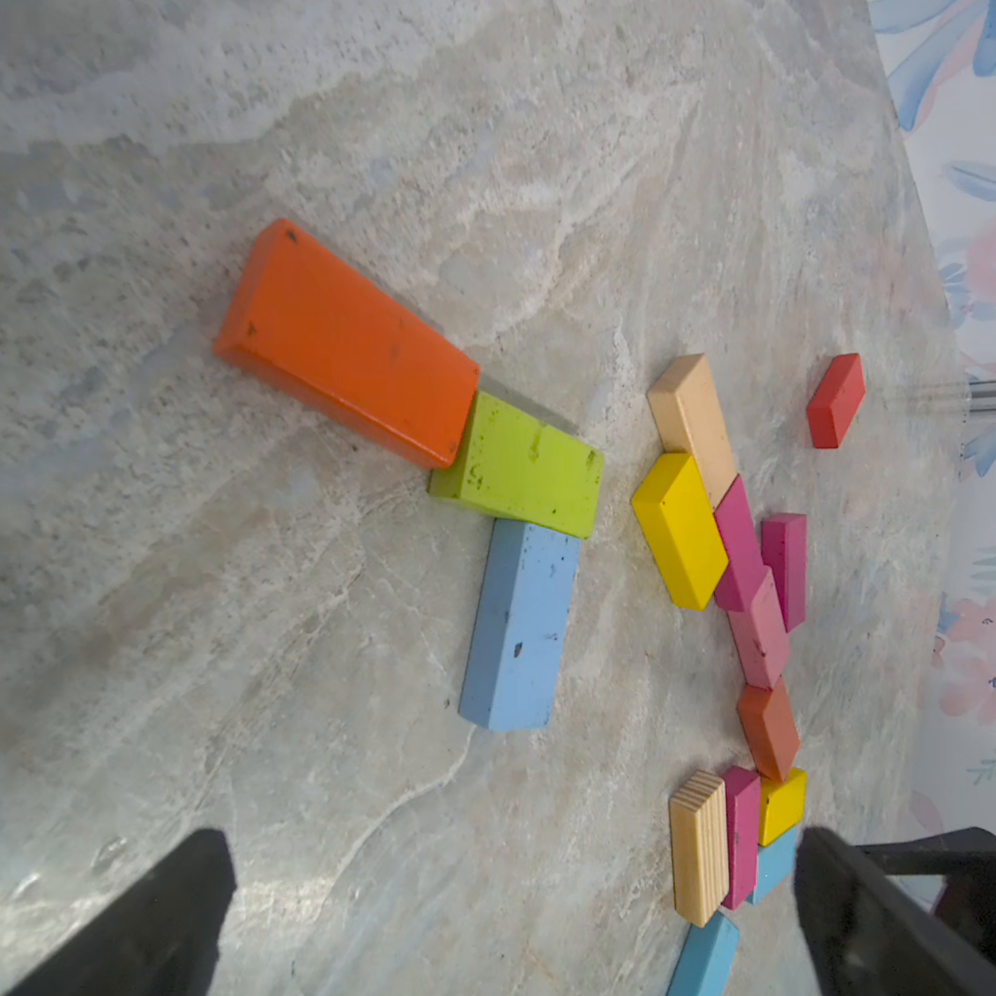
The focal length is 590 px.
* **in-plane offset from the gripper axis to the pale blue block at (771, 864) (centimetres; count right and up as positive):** [14, -23]
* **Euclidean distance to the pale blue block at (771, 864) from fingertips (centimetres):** 31
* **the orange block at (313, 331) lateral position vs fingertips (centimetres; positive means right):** -4
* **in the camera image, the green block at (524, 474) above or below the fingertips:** above
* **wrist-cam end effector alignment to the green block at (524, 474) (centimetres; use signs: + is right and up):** [0, 2]
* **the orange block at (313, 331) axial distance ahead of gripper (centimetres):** 7
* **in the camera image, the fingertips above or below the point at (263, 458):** below
